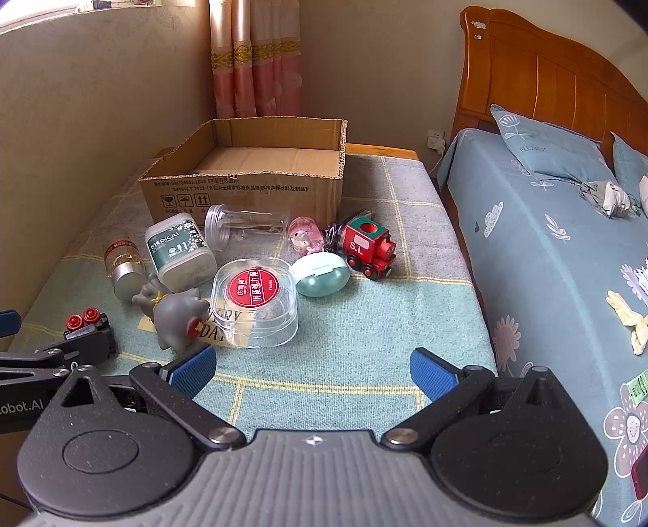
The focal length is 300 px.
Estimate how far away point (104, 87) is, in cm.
34.6
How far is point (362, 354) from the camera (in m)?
0.26
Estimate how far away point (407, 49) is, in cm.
102.0
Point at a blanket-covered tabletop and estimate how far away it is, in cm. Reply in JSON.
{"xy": [364, 324], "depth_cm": 27.7}
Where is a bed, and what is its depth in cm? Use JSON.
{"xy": [567, 243], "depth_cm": 55.2}
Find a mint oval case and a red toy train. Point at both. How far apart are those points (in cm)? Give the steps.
Mint oval case: at (320, 278), depth ≈ 28.8 cm
Red toy train: at (371, 247), depth ≈ 29.0 cm
Difference across the image ≈ 5.8 cm
Depth difference = 29.0 - 28.8 = 0.2 cm
Total distance = √(difference across the image² + depth difference²) = √(5.8² + 0.2²) = 5.8 cm
